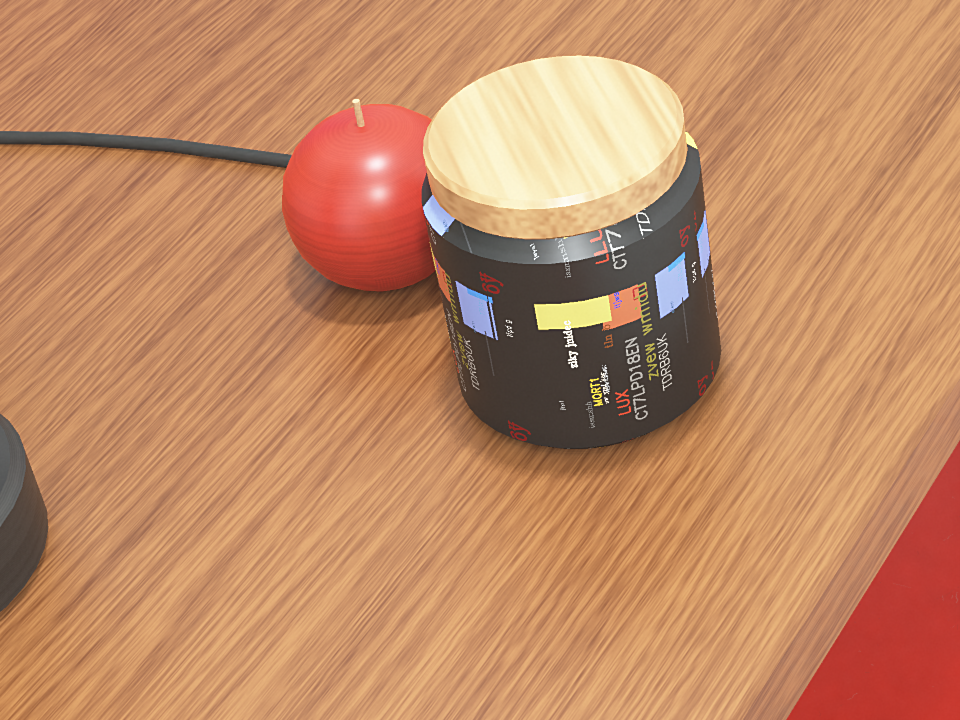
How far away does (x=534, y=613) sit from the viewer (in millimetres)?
708

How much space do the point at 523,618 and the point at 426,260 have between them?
16.1 centimetres

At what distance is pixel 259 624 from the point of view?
72.2 centimetres

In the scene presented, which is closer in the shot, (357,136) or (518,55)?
(357,136)

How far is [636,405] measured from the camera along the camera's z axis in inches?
29.32

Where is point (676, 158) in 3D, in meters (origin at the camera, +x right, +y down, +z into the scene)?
(0.060, -0.062, 0.713)

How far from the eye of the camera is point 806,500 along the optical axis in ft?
2.386

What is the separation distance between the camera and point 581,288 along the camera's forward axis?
2.333ft

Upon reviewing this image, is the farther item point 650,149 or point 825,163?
point 825,163

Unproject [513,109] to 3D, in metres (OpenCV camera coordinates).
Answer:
(0.011, -0.079, 0.736)

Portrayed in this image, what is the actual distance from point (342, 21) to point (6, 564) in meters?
0.343

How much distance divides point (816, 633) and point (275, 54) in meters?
0.395

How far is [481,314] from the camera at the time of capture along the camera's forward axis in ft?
2.399

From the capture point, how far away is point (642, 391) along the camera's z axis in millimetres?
742

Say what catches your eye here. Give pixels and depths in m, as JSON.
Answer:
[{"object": "jar", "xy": [572, 251], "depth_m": 0.705}]

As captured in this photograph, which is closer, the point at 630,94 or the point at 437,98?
the point at 630,94

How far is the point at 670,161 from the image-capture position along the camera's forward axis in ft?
2.329

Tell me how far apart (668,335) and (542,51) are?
246 mm
